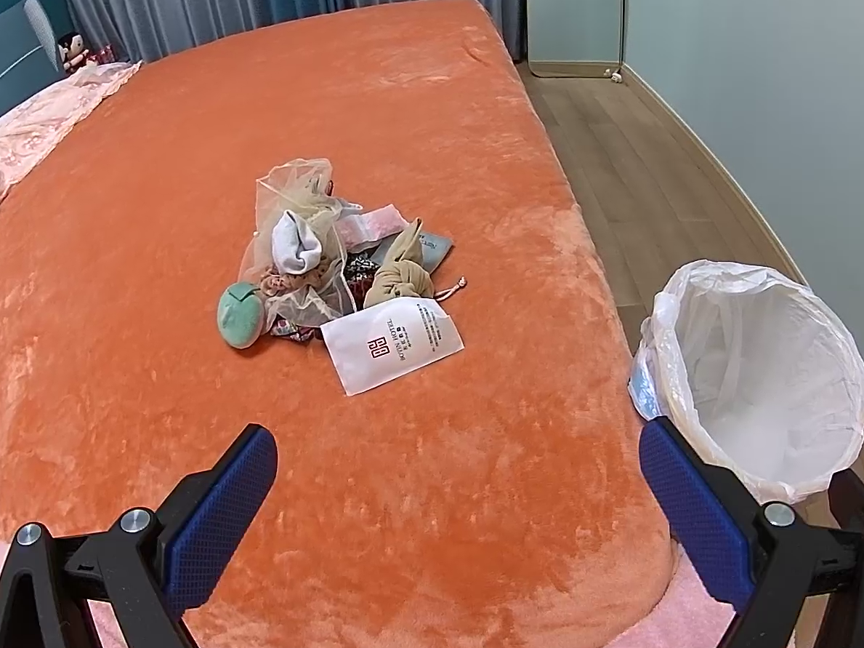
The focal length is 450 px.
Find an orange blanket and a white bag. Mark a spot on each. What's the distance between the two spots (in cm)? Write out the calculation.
Orange blanket: pixel (467, 513), depth ≈ 30.2 cm
White bag: pixel (390, 340), depth ≈ 37.7 cm
Gap in the image plane ≈ 13.8 cm
Depth gap = 37.7 − 30.2 = 7.5 cm
Distance = √(gap in the image plane² + depth gap²) = √(13.8² + 7.5²) = 15.7 cm
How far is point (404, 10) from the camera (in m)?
1.28
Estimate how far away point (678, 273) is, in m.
0.39
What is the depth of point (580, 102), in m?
1.78
